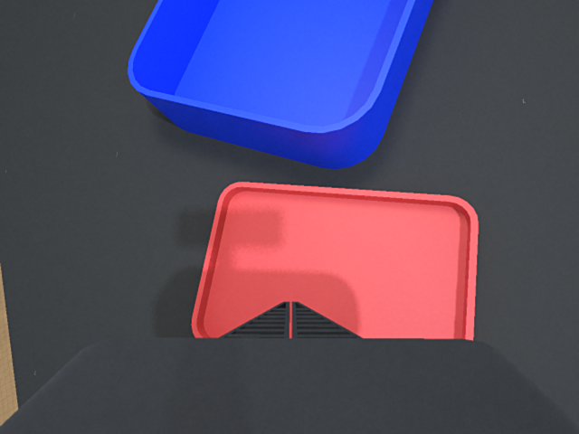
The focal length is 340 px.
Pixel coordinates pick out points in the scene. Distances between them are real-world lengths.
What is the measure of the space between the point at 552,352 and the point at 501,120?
14.6 centimetres

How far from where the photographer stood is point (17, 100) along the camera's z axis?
1.253 ft

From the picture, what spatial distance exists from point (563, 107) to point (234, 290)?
9.91 inches

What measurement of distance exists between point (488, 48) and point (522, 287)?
169 mm

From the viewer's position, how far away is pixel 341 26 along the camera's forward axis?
0.922 ft

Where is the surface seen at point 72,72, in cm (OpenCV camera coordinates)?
(-23.5, -15.7, 36.8)

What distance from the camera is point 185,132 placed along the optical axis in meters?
0.302

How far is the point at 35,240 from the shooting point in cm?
31.8

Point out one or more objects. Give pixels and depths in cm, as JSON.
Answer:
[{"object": "tray", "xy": [341, 260], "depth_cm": 23.0}, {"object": "bin", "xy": [280, 71], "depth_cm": 28.6}]

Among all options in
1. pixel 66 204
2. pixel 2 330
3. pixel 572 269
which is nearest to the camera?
pixel 572 269

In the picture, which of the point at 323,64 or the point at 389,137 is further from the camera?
the point at 323,64

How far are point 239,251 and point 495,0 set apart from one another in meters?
0.268

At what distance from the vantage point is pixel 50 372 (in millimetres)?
275

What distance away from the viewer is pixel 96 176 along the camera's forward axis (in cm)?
31.8

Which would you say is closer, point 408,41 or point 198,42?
point 408,41

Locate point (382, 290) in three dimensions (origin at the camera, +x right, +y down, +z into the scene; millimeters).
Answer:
(60, 47, 218)

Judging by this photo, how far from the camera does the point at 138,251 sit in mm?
282

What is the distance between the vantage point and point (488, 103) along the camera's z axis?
0.233 meters
